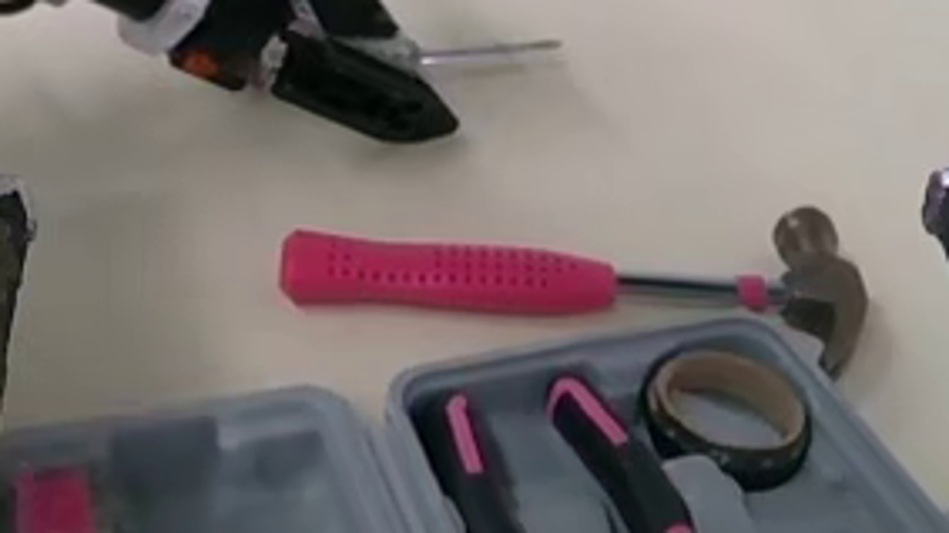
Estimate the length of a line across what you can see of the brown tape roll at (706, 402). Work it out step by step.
Physical span ≈ 4.3 cm
Endpoints: (649, 375), (806, 450)
Span in the image = √((806 − 649)² + (450 − 375)²) = 174 px
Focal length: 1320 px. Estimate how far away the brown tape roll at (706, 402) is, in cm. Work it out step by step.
Distance from the camera = focal length × physical span / span in the image = 1320 × 4.3 / 174 = 32.6 cm
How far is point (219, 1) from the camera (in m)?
0.440
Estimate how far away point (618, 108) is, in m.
0.491
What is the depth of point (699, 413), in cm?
34.6
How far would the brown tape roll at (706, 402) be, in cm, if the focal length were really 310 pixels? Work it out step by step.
Distance from the camera = focal length × physical span / span in the image = 310 × 4.3 / 174 = 7.7 cm
